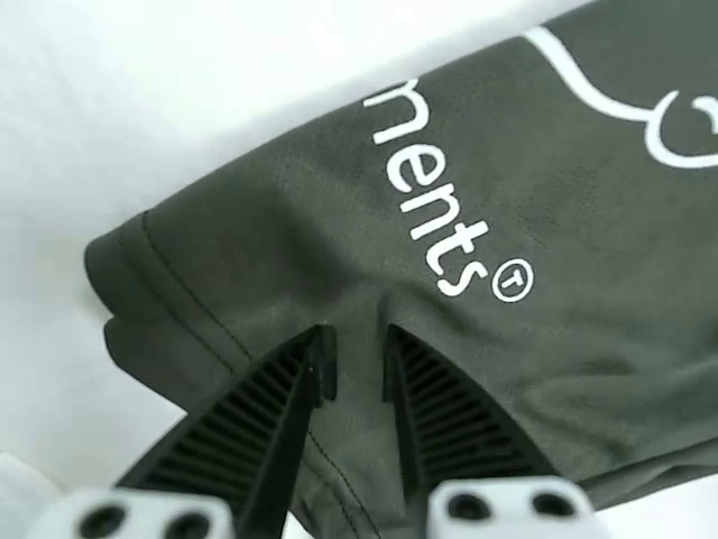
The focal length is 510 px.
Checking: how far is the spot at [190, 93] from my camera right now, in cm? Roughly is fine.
Depth: 12 centimeters.
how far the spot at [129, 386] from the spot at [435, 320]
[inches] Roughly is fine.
Straight line: 4 inches.
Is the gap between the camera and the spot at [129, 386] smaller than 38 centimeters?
Yep
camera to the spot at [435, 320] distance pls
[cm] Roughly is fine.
Roughly 13 centimeters from the viewpoint.
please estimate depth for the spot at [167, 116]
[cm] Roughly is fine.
12 centimeters, roughly.
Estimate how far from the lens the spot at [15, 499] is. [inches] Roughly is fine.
Looks like 7 inches.
